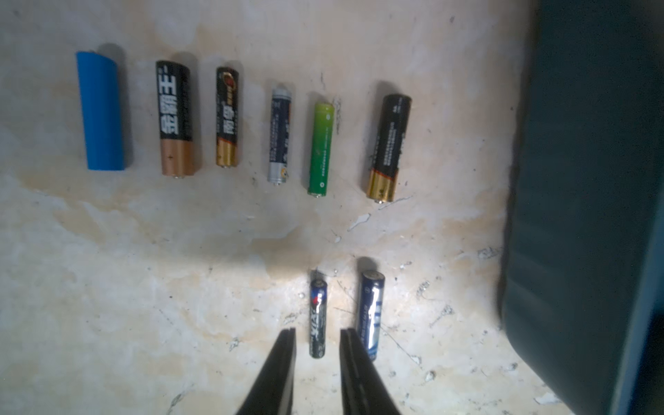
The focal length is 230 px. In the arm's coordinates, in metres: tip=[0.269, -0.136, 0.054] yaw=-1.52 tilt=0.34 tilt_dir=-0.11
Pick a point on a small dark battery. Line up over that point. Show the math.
Small dark battery: at (319, 286)
Where the gripper would land: (320, 296)
Error right in the image ≈ -0.001 m
Error up in the image ≈ 0.005 m
Image right, in the arm's axes = (cos(yaw), sin(yaw)) = (cos(-1.52), sin(-1.52)) = (0.051, -0.999)
Image up, in the arm's axes = (-sin(yaw), cos(yaw)) = (0.999, 0.051)
Move = error right × image right + error up × image up = -0.001 × (0.051, -0.999) + 0.005 × (0.999, 0.051) = (0.005, 0.001) m
Target = tip + move = (0.269, -0.136) + (0.005, 0.001) = (0.274, -0.135) m
Distance to move = √(0.005² + 0.001²) = 0.005 m
Lined up to begin with (within 0.02 m)? 0.005 < 0.02, so yes
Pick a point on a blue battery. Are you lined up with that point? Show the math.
Blue battery: at (98, 70)
Where the gripper would land: (320, 296)
Error right in the image ≈ -0.100 m
Error up in the image ≈ 0.107 m
Image right, in the arm's axes = (cos(yaw), sin(yaw)) = (cos(-1.52), sin(-1.52)) = (0.051, -0.999)
Image up, in the arm's axes = (-sin(yaw), cos(yaw)) = (0.999, 0.051)
Move = error right × image right + error up × image up = -0.100 × (0.051, -0.999) + 0.107 × (0.999, 0.051) = (0.102, 0.105) m
Target = tip + move = (0.269, -0.136) + (0.102, 0.105) = (0.371, -0.031) m
Distance to move = √(0.102² + 0.105²) = 0.146 m
Lined up (within 0.02 m)? 0.146 ≥ 0.02, so no
